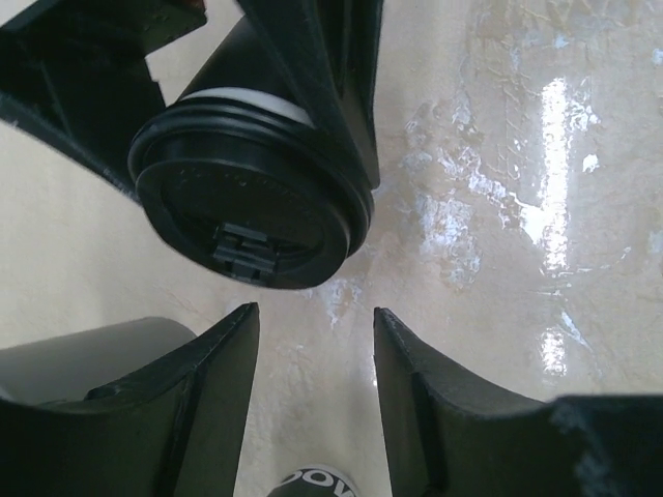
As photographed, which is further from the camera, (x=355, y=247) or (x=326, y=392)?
(x=326, y=392)

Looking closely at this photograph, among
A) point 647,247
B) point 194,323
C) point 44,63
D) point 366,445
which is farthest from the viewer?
point 194,323

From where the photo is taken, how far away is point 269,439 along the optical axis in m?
0.29

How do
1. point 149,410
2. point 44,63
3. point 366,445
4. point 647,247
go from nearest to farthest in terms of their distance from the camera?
1. point 149,410
2. point 44,63
3. point 647,247
4. point 366,445

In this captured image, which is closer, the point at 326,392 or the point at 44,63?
the point at 44,63

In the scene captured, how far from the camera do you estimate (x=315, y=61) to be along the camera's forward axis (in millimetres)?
106

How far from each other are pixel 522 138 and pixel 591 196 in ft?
0.18

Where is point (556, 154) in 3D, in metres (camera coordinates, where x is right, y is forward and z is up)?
(0.135, 0.247, 0.060)

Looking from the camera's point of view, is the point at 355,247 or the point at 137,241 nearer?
the point at 355,247

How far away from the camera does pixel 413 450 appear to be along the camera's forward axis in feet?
0.26

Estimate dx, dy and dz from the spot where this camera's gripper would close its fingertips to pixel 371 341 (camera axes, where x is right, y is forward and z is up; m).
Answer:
(0.031, 0.125, -0.036)

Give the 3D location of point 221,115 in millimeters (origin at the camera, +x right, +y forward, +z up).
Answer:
(-34, 117, 40)

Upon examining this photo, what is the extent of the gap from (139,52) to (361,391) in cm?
23.1

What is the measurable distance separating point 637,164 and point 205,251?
0.25m

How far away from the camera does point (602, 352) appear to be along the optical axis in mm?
241

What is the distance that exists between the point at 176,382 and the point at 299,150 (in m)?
0.07

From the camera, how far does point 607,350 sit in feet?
0.79

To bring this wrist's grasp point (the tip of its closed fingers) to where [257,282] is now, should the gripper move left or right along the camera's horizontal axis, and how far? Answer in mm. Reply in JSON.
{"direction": "left", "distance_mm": 27}

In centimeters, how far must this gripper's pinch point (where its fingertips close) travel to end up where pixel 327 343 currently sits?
13.7

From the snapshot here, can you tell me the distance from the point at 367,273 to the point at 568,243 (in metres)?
0.13

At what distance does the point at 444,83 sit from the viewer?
10.33 inches

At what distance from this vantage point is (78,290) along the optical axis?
0.33m

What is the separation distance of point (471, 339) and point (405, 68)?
0.18 m

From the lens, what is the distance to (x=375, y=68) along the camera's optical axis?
0.455 ft

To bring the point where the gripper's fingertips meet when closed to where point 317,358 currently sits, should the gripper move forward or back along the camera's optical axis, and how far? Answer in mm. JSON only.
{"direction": "forward", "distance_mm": 133}

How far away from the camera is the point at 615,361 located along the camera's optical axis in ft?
0.79

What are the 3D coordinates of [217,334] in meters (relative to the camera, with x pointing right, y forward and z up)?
(-0.034, 0.112, -0.023)
